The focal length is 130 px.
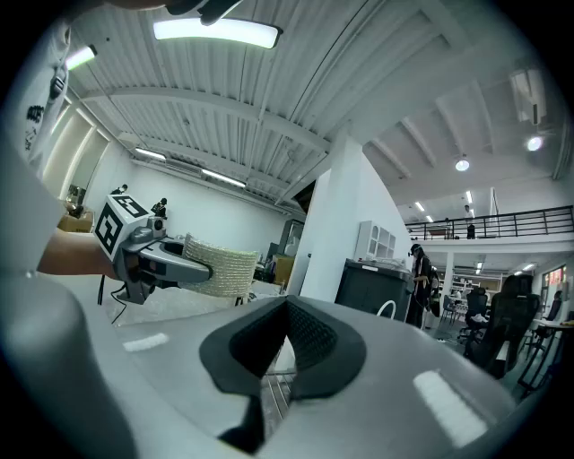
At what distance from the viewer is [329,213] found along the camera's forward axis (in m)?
1.123

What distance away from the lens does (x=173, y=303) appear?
4.621ft

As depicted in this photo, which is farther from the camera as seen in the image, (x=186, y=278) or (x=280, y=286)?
(x=280, y=286)

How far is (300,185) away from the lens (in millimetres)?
2582

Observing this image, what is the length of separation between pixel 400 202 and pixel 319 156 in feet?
17.430

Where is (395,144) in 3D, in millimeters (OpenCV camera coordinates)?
(3613, -2848, 3372)

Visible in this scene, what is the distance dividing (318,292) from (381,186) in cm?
291.6

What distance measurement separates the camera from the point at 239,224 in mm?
3912

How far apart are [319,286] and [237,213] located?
352.2 centimetres

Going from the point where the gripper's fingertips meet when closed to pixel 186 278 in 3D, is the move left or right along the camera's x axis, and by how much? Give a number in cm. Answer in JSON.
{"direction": "left", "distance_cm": 12.6}

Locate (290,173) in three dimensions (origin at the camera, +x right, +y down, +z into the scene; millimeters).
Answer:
(45, -1153, 2651)

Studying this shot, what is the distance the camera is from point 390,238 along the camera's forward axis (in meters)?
2.318

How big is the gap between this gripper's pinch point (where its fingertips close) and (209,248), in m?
0.123

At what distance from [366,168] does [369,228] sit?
4.421ft

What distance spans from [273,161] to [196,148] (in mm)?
1773

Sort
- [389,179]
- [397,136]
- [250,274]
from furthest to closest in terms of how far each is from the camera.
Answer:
1. [389,179]
2. [397,136]
3. [250,274]

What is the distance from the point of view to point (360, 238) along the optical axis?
7.341 feet

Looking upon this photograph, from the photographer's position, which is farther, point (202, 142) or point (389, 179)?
point (389, 179)

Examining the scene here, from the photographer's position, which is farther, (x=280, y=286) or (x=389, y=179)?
(x=389, y=179)

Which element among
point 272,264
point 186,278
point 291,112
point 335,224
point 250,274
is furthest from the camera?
point 272,264

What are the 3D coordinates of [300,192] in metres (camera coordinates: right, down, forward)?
(0.275, -0.855, 3.017)

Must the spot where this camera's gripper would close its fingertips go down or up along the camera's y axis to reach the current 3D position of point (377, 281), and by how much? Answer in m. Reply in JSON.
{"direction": "down", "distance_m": 0.327}

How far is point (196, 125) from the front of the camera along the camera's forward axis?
66.14 inches

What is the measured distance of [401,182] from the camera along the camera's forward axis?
15.100 ft

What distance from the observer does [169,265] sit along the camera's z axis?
0.136m

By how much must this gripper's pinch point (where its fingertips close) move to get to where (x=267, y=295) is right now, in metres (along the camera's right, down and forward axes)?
(-0.182, 0.564, 1.085)

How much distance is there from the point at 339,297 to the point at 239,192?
3.796 metres
